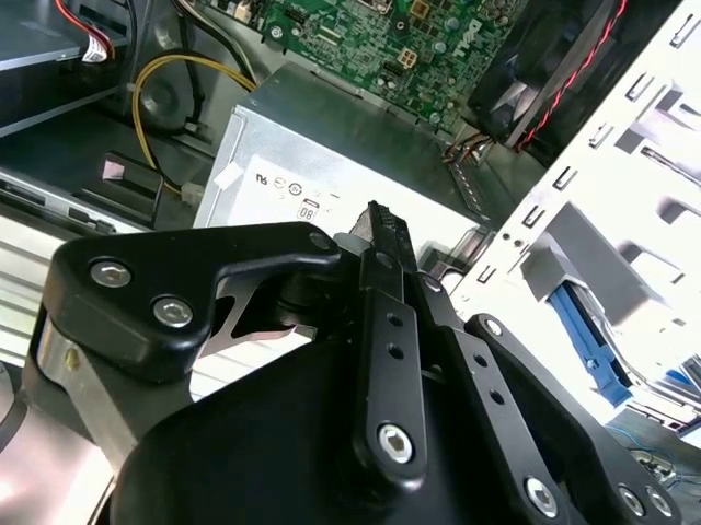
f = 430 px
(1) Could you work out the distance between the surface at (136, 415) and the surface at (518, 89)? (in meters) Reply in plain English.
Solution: Measured point to point, the surface at (136, 415) and the surface at (518, 89) are 0.241 m apart.
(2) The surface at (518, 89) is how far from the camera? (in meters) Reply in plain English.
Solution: The camera is separated from the surface at (518, 89) by 0.235 m.
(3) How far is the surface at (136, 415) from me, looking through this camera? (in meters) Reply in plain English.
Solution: The surface at (136, 415) is at a depth of 0.066 m.
